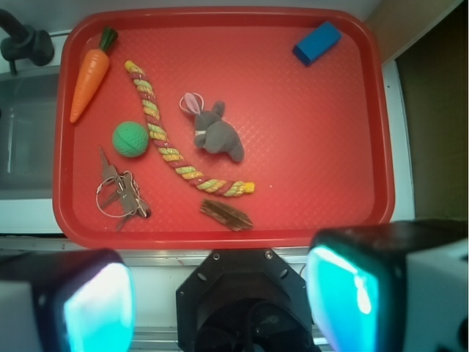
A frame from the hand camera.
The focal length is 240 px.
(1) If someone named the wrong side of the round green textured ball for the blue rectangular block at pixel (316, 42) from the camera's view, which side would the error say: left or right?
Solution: left
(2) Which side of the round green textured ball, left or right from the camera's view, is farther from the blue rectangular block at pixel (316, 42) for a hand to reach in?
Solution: left
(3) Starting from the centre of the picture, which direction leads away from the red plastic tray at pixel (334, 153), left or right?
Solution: left
